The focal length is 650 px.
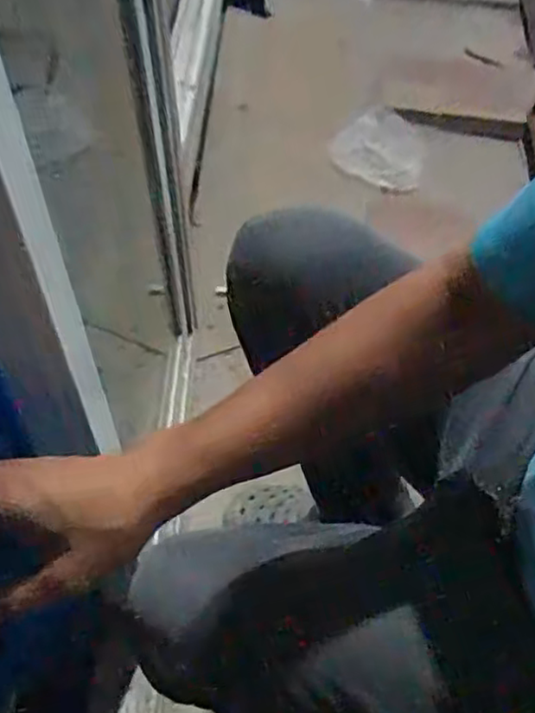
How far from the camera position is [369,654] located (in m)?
0.43

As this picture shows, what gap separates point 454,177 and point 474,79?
1.294 ft

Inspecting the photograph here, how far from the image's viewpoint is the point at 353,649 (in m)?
0.44

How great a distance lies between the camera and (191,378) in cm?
109.4

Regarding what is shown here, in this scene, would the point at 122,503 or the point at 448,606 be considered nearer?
the point at 122,503

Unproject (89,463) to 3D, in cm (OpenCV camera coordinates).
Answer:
(-10.9, 7.0, 41.0)

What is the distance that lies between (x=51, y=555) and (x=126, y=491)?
55 millimetres

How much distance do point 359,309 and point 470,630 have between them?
0.23 meters

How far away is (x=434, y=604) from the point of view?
1.444 ft

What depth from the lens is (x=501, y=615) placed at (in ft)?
1.35

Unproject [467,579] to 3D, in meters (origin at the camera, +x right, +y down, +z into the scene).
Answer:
(0.146, 0.163, 0.443)

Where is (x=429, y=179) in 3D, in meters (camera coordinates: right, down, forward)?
(0.400, -0.402, 1.675)

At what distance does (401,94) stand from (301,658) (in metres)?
1.72

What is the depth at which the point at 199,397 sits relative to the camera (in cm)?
111.8

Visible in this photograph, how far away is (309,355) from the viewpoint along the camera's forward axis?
0.43 meters

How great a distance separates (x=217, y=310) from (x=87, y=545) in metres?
0.93

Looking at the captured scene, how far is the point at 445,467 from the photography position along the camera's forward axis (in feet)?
1.71

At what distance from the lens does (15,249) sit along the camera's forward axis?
19.04 inches

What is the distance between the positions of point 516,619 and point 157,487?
0.26 metres
